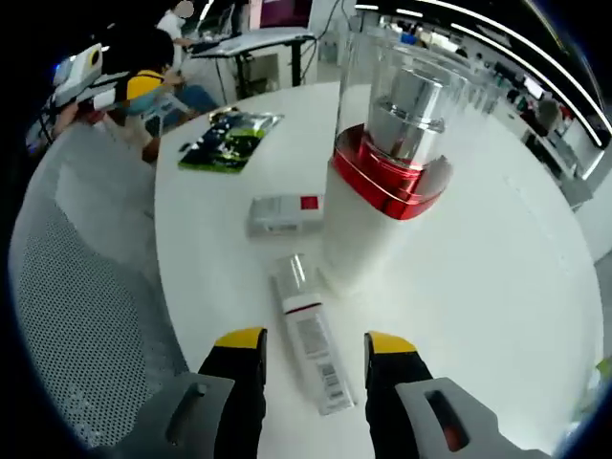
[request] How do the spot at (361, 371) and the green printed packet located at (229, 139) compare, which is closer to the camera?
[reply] the spot at (361, 371)
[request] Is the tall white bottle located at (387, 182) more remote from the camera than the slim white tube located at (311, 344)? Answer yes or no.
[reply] no
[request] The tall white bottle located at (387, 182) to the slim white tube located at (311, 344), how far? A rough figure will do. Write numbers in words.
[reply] eleven centimetres
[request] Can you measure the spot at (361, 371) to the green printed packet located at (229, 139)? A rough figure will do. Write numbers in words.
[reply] thirty-four centimetres
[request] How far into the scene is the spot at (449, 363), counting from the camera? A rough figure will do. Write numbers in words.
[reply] thirteen centimetres
